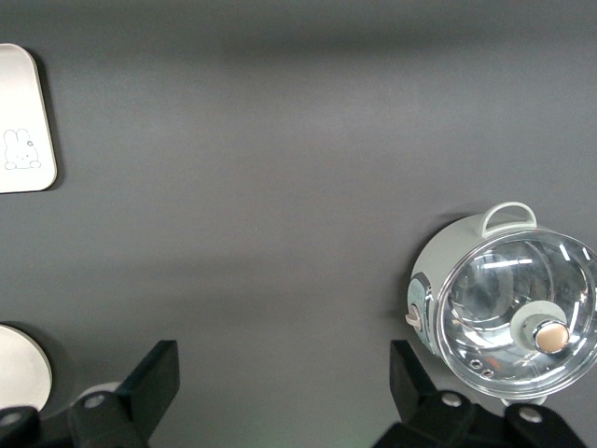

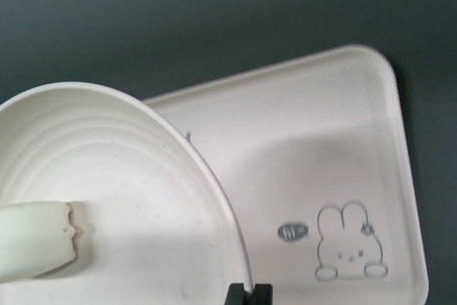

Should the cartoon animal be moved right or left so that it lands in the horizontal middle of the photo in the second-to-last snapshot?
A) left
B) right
B)
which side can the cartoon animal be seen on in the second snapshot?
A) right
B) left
A)
